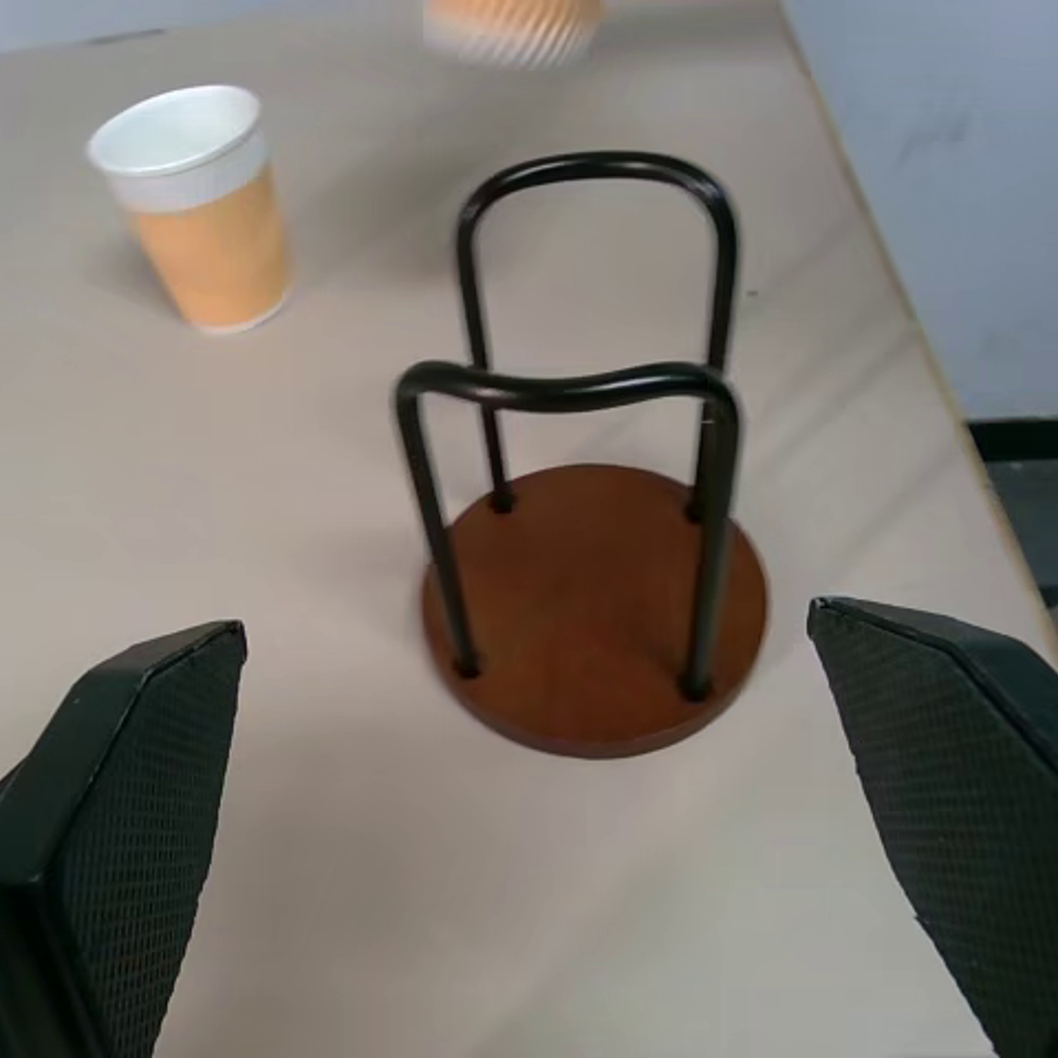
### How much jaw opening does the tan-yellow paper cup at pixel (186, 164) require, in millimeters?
Somewhere near 60 millimeters.

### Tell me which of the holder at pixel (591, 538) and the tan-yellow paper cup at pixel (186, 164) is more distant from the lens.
Probably the tan-yellow paper cup.

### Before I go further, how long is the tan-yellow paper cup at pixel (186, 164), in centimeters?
Maybe 9.7 centimeters.

